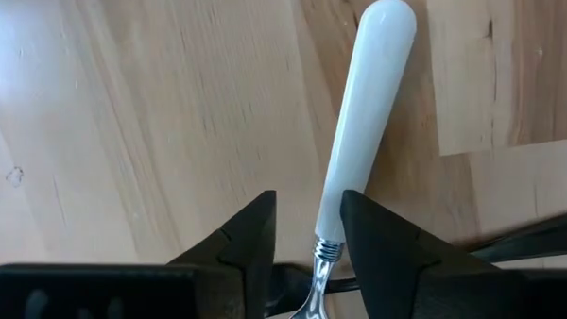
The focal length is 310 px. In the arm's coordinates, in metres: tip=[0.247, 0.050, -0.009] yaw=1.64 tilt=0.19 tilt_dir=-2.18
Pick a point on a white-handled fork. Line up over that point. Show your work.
White-handled fork: pixel (367, 121)
Going straight down, the gripper lands at: (315, 205)
Error right in the picture ≈ 0.016 m
Error up in the picture ≈ 0.031 m
Picture right, in the arm's axes = (cos(yaw), sin(yaw)) = (cos(1.64), sin(1.64)) = (-0.069, 0.998)
Picture up, in the arm's axes = (-sin(yaw), cos(yaw)) = (-0.998, -0.069)
Move = error right × picture right + error up × picture up = 0.016 × (-0.069, 0.998) + 0.031 × (-0.998, -0.069) = (-0.032, 0.014) m
Goal = tip + move = (0.247, 0.050) + (-0.032, 0.014) = (0.215, 0.064) m
Distance to move = √((-0.032)² + 0.014²) = 0.035 m
Lined up to begin with (within 0.02 m)? 0.035 ≥ 0.02, so no
